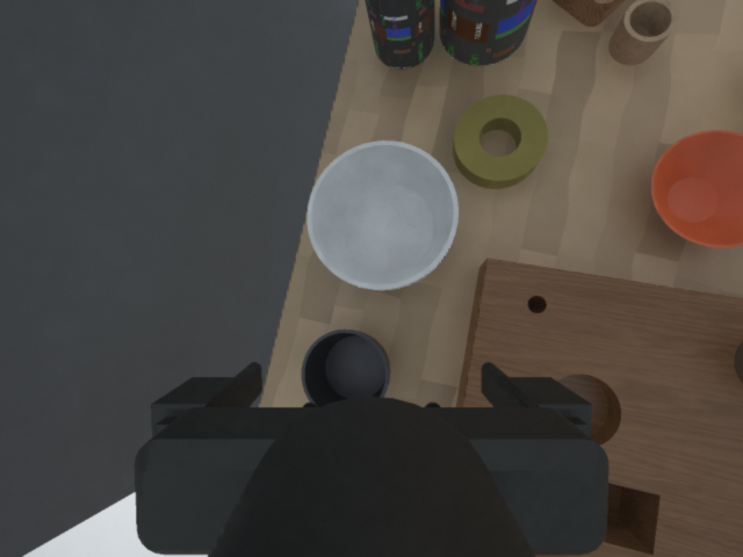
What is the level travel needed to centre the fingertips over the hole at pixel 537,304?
10.3 cm

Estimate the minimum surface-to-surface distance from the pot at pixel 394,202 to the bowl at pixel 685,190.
13.5 cm

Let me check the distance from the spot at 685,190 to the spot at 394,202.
22.2 cm

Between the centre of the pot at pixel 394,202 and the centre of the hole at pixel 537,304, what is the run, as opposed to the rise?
12.5 cm

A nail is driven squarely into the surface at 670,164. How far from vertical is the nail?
49 degrees

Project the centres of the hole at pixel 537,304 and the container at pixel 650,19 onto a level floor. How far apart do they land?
23.2 cm

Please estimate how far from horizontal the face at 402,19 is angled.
90 degrees

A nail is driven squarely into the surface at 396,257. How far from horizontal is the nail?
90 degrees

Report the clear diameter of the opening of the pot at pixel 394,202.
10.5 cm

